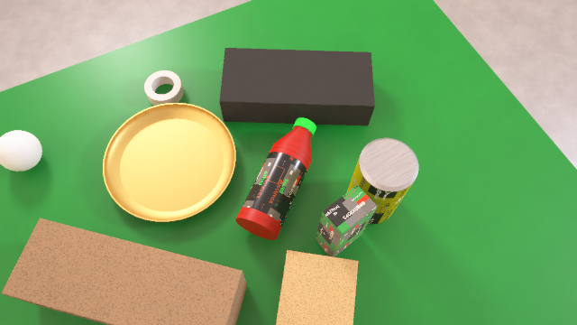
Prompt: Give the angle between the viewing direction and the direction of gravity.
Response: 25 deg

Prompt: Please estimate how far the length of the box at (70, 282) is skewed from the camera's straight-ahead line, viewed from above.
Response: 78 deg

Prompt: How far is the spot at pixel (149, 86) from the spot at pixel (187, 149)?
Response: 11.4 cm

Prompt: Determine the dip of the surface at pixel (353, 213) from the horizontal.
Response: 0 deg

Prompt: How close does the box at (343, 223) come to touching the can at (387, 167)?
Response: 0.8 cm

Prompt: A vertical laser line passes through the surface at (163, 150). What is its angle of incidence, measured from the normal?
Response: 0 deg

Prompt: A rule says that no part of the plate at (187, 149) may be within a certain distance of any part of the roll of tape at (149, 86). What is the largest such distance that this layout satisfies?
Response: 0.6 cm

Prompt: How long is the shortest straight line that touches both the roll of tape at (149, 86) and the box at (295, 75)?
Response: 6.4 cm

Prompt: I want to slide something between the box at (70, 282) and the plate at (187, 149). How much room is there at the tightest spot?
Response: 4.3 cm

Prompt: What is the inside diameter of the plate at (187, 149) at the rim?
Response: 17.3 cm

